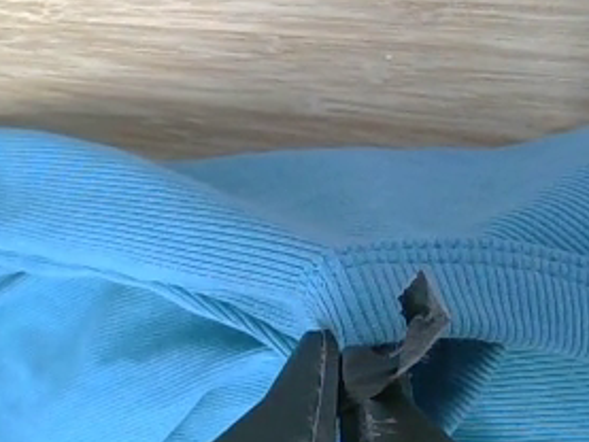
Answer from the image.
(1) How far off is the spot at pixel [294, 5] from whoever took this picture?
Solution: 23.6cm
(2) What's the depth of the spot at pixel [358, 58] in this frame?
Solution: 23.0cm
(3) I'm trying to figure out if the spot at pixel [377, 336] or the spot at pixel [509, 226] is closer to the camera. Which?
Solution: the spot at pixel [377, 336]
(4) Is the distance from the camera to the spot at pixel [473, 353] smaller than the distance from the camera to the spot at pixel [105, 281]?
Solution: yes
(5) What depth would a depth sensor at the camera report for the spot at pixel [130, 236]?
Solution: 22.5cm
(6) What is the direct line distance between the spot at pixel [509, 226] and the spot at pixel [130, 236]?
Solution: 10.3cm
